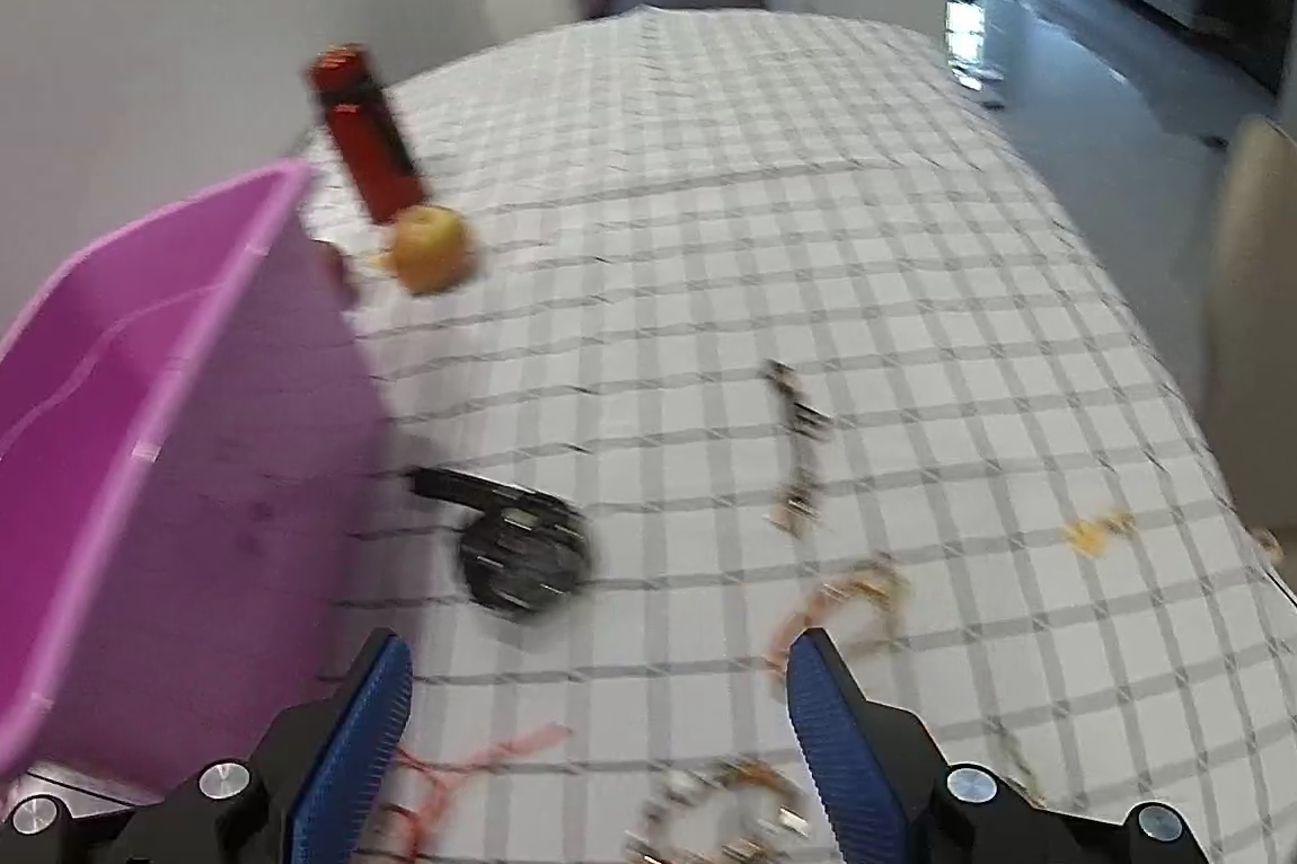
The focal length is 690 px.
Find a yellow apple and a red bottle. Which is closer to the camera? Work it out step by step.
Yellow apple: at (432, 248), depth ≈ 50.7 cm
Red bottle: at (364, 129), depth ≈ 56.3 cm
Depths: 50.7 < 56.3
Closer to the camera: yellow apple
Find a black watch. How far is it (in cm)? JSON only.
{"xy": [520, 544], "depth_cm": 32.4}
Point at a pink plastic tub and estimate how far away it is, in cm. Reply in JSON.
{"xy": [33, 347], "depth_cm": 35.3}
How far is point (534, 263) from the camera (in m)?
0.535
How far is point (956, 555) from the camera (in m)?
0.323
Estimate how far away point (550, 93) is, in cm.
76.9
